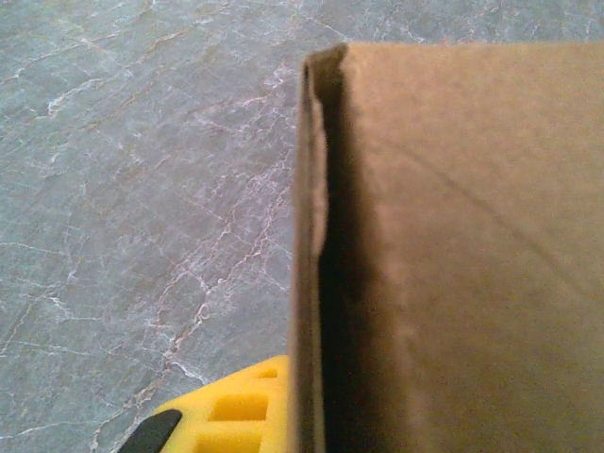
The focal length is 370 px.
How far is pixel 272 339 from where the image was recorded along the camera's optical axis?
163 millimetres

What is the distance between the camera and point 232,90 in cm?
24.1

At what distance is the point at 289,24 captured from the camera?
0.29 metres

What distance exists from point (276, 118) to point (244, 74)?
4.6 centimetres

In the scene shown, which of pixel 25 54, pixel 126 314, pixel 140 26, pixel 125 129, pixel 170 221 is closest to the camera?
pixel 126 314

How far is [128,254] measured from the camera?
0.18 m

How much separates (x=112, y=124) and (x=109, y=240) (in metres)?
0.08

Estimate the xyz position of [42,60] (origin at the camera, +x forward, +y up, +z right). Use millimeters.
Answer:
(237, 107, -164)

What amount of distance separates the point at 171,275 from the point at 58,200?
7.4 cm

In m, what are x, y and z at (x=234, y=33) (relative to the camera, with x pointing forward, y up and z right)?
(0.272, 0.143, -0.046)

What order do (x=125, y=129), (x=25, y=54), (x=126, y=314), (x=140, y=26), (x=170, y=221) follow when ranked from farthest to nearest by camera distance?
(x=140, y=26) > (x=25, y=54) > (x=125, y=129) > (x=170, y=221) > (x=126, y=314)

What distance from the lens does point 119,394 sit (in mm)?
146

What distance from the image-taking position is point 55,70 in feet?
0.77

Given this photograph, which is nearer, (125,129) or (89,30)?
(125,129)

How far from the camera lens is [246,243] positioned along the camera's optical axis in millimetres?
186

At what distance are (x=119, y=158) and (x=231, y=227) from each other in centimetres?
7.7

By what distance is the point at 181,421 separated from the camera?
2.63 inches

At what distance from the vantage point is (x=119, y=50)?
250 millimetres

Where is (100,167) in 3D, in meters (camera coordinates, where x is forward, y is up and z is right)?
(0.200, 0.032, -0.107)

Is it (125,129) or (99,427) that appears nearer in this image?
(99,427)

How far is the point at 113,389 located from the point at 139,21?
0.25m

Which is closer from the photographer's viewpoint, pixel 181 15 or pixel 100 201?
pixel 100 201
